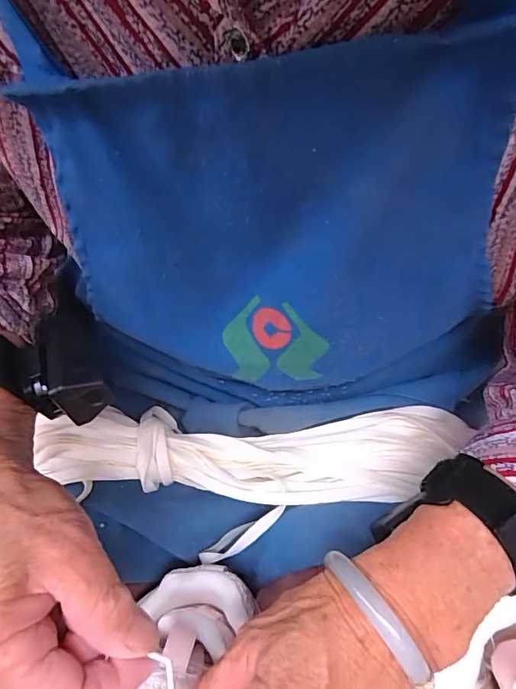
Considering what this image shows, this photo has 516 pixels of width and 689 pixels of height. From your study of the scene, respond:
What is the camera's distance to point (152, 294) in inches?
10.56

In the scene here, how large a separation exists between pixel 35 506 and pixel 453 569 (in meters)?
0.180

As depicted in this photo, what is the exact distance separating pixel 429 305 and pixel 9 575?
230 millimetres

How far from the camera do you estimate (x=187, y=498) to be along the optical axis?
33.3 centimetres

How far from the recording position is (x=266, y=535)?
1.007 ft

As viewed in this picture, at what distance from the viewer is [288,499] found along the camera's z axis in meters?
0.303

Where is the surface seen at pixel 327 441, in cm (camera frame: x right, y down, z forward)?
(4.9, 6.9, 31.6)

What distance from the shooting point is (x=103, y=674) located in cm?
17.5

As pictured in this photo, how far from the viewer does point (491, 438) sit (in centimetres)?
21.9

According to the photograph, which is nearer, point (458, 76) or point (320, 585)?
point (458, 76)

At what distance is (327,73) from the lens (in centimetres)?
16.7

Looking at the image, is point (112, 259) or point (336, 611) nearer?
point (336, 611)

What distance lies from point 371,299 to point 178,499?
0.672 ft

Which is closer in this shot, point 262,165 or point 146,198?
point 262,165

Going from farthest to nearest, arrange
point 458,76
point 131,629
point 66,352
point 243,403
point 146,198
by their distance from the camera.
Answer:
1. point 243,403
2. point 66,352
3. point 146,198
4. point 131,629
5. point 458,76

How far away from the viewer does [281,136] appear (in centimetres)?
18.7

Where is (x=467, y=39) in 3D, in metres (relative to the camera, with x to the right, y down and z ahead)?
(0.069, -0.101, 0.148)

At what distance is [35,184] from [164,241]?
8.5 centimetres

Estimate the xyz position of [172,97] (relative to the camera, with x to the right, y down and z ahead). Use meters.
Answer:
(-0.034, -0.098, 0.178)

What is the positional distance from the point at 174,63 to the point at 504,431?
8.78 inches

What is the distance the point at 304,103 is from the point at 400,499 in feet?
0.778

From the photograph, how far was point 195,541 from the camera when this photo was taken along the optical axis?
1.078 feet

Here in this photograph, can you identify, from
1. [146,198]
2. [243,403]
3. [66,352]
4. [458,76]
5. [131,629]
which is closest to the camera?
[458,76]
